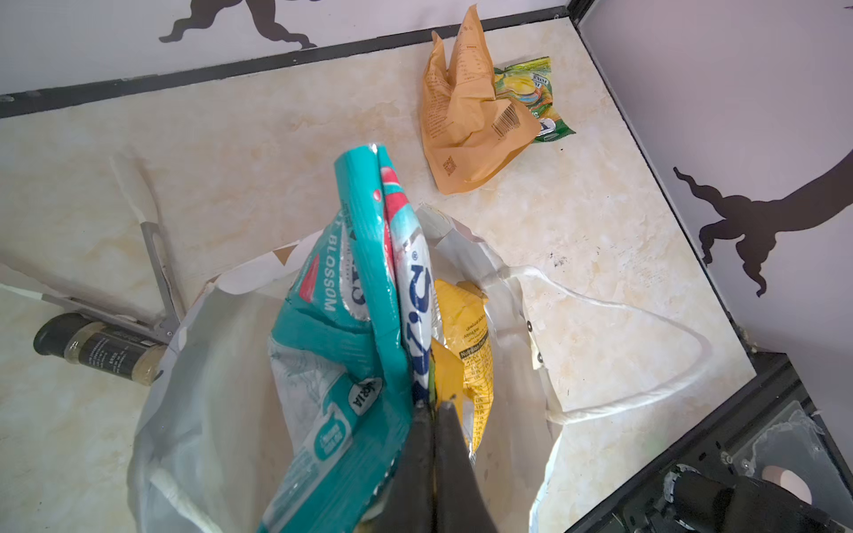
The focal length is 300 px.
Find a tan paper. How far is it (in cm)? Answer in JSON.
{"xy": [478, 130], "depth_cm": 42.9}
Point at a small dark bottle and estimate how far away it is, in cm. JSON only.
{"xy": [90, 343], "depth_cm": 29.5}
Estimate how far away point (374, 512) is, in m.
0.08
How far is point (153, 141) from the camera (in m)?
0.38
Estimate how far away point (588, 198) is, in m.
0.51
